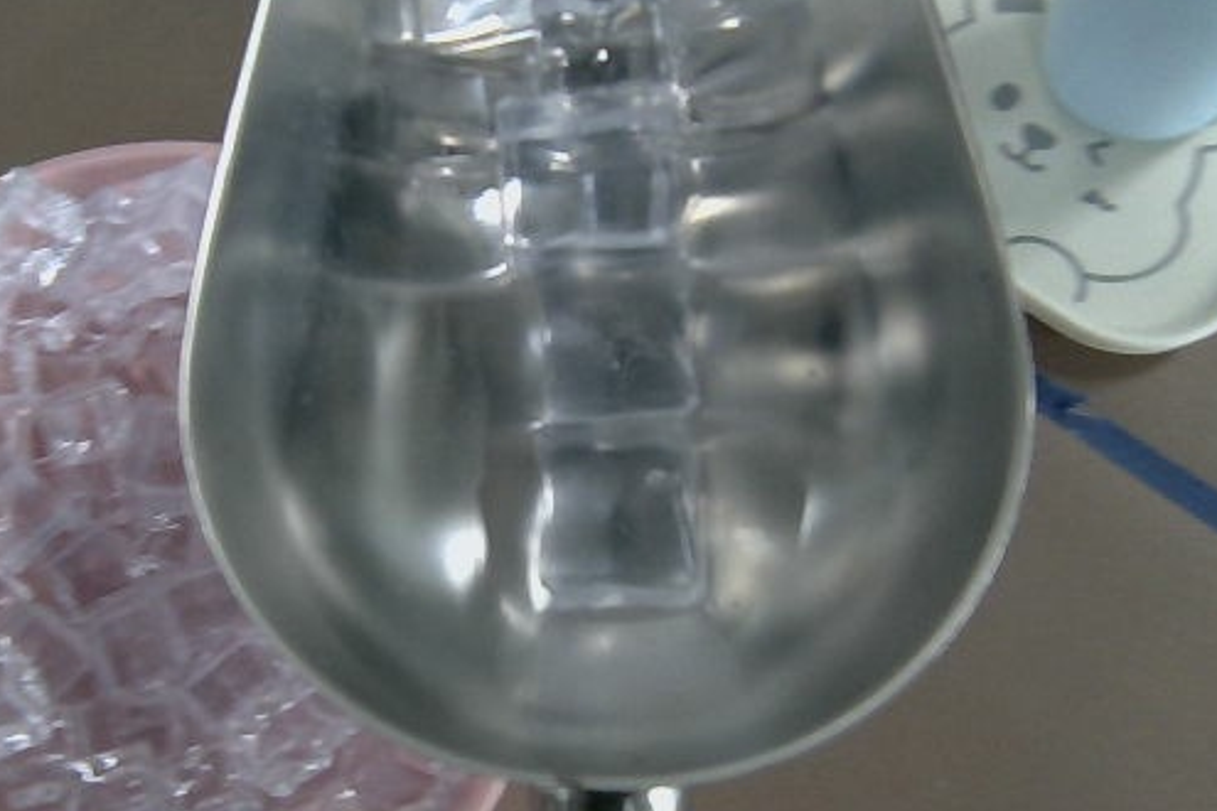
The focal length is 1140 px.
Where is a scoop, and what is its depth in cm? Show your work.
Pixel: (610, 497)
Edges: (195, 498), (1019, 498)
Size in pixels = 1019 − 195 = 824 px
True size ≈ 9.3 cm
Distance from the camera = focal length × true size ÷ size in pixels = 1140 × 9.3 ÷ 824 = 12.9 cm
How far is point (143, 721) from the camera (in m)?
0.28
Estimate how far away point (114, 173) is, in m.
0.28
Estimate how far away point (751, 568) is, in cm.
13.5
